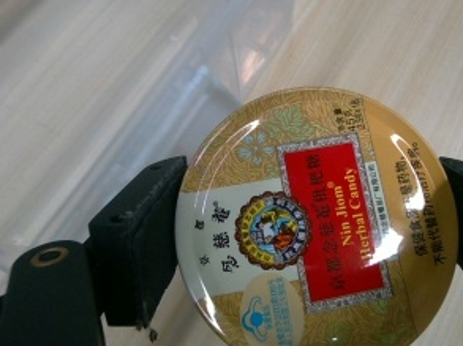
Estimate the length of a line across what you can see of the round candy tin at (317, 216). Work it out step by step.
True size ≈ 6.5 cm
Endpoints: (177, 216), (455, 216)
Size in the image = 455 - 177 = 278 px
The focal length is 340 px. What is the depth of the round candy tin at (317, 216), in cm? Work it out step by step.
Depth = focal length * true size / size in the image = 340 * 6.5 / 278 = 7.9 cm
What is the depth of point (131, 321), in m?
0.070
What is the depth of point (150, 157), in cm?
22.1
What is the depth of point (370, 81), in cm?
24.4
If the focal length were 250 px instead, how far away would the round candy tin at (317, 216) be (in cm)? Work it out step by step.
Depth = focal length * true size / size in the image = 250 * 6.5 / 278 = 5.8 cm
